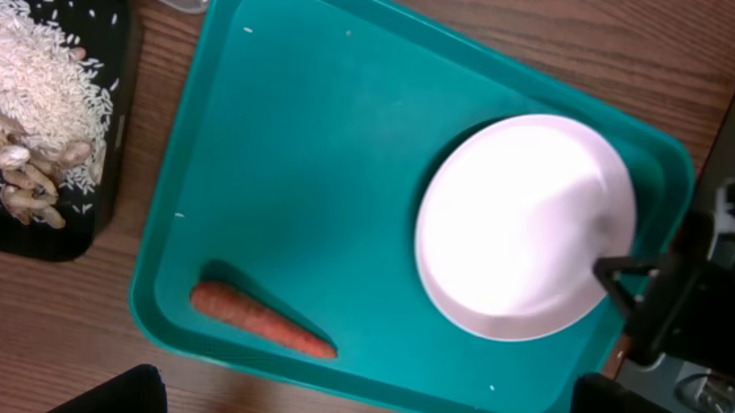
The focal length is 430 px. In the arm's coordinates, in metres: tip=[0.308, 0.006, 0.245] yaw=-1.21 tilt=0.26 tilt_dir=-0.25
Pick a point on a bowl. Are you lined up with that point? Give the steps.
Bowl: pixel (527, 212)
Spot straight below the gripper: (320, 204)
Error right in the image ≈ 0.171 m
Error up in the image ≈ -0.008 m
Image right, in the arm's axes = (cos(yaw), sin(yaw)) = (cos(-1.21), sin(-1.21)) = (0.353, -0.936)
Image up, in the arm's axes = (-sin(yaw), cos(yaw)) = (0.936, 0.353)
Move = error right * image right + error up * image up = 0.171 * (0.353, -0.936) + (-0.008) * (0.936, 0.353) = (0.053, -0.163) m
Goal = tip + move = (0.308, 0.006) + (0.053, -0.163) = (0.361, -0.157) m
Length of the move = sqrt(0.053^2 + (-0.163)^2) = 0.171 m
Lined up (within 0.02 m)? 0.171 >= 0.02, so no
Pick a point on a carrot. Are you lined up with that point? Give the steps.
Carrot: pixel (220, 301)
Spot straight below the gripper: (320, 204)
Error right in the image ≈ -0.077 m
Error up in the image ≈ -0.069 m
Image right, in the arm's axes = (cos(yaw), sin(yaw)) = (cos(-1.21), sin(-1.21)) = (0.353, -0.936)
Image up, in the arm's axes = (-sin(yaw), cos(yaw)) = (0.936, 0.353)
Move = error right * image right + error up * image up = -0.077 * (0.353, -0.936) + (-0.069) * (0.936, 0.353) = (-0.092, 0.048) m
Goal = tip + move = (0.308, 0.006) + (-0.092, 0.048) = (0.216, 0.054) m
Length of the move = sqrt((-0.092)^2 + 0.048^2) = 0.104 m
Lined up (within 0.02 m)? 0.104 >= 0.02, so no
